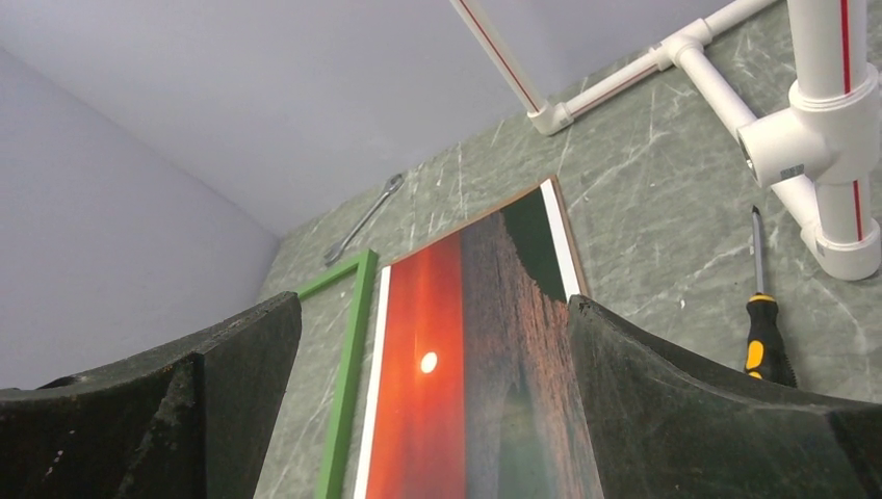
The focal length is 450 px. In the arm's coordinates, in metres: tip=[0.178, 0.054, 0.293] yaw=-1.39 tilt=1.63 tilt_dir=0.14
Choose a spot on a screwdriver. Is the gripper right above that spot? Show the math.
Screwdriver: at (767, 366)
Spot straight below the gripper: below the picture
Error right in the picture ≈ 0.080 m
Error up in the picture ≈ 0.067 m
Picture right, in the arm's axes = (cos(yaw), sin(yaw)) = (cos(-1.39), sin(-1.39)) = (0.180, -0.984)
Picture up, in the arm's axes = (-sin(yaw), cos(yaw)) = (0.984, 0.180)
Move = error right * picture right + error up * picture up = 0.080 * (0.180, -0.984) + 0.067 * (0.984, 0.180) = (0.080, -0.067) m
New position = tip + move = (0.178, 0.054) + (0.080, -0.067) = (0.258, -0.013) m
Length of the move = sqrt(0.080^2 + (-0.067)^2) = 0.104 m
Lined up (within 0.02 m)? 0.104 >= 0.02, so no
